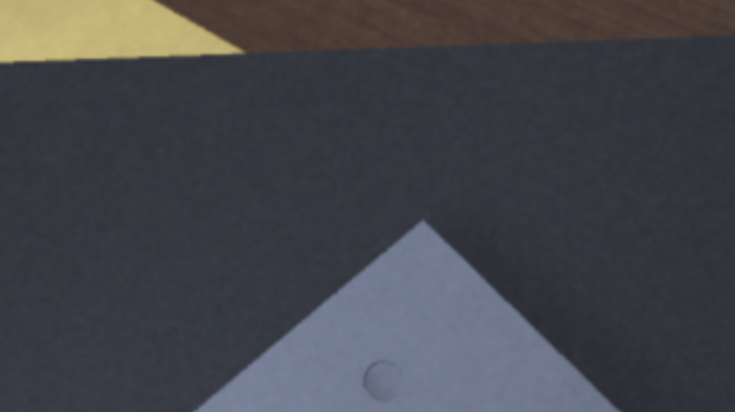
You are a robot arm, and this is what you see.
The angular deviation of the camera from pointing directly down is 26°.
